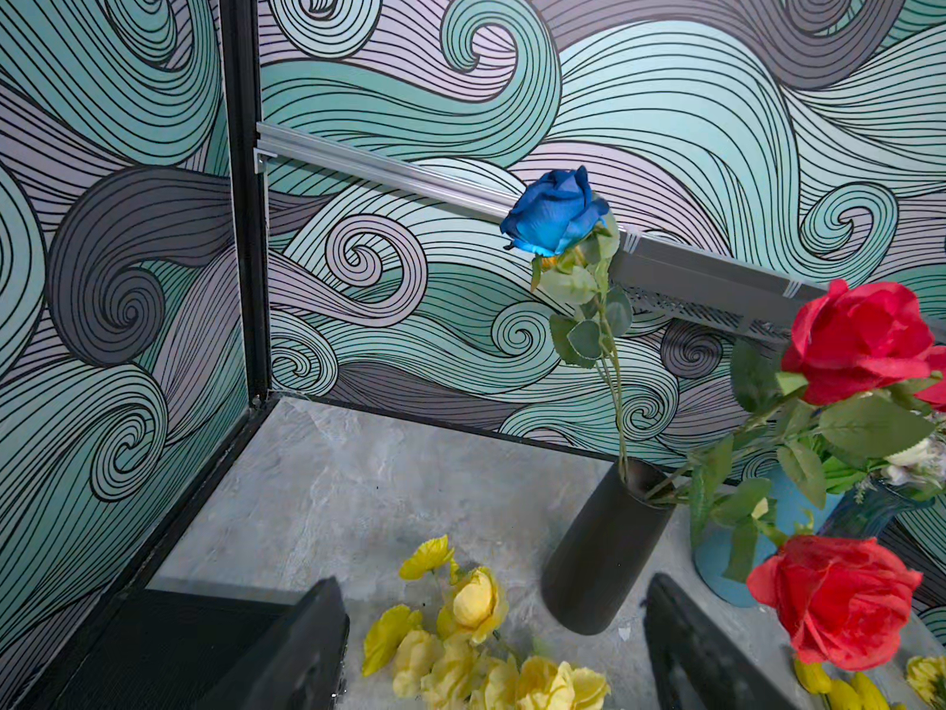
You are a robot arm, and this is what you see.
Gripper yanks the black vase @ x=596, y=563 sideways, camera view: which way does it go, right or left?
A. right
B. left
B. left
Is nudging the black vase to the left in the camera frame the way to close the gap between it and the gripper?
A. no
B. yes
B. yes
